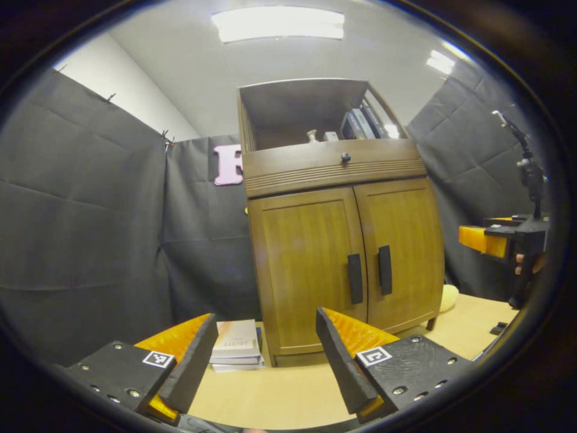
### is the point at (x=198, y=192) further away than 68 centimeters from cam
True or false?
true

### is the point at (x=311, y=300) further away than 60 centimeters from cam
True or false?
false

### is the point at (x=399, y=298) further away than 60 centimeters from cam
True or false?
false

### is the point at (x=209, y=348) further away than 20 centimeters from cam
True or false?
false

